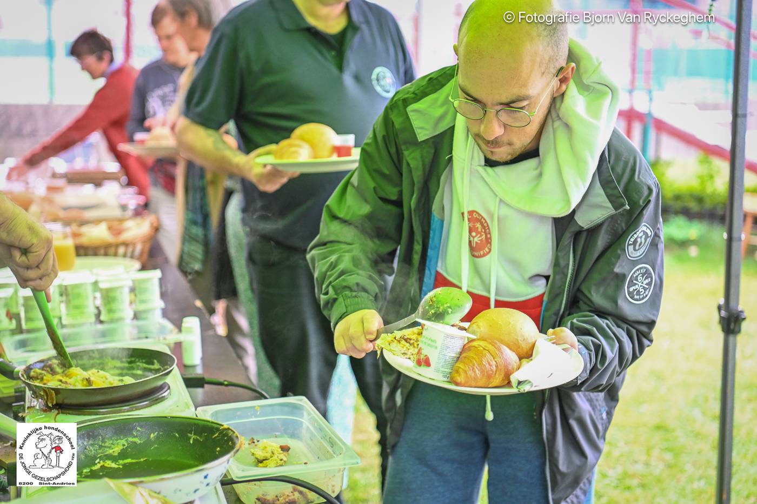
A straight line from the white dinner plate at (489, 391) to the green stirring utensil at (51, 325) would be 73 centimeters long.
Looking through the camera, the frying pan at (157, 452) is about 165 centimeters away.
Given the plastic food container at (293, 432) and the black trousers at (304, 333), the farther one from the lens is the black trousers.
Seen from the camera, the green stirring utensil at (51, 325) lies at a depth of 192 centimeters.
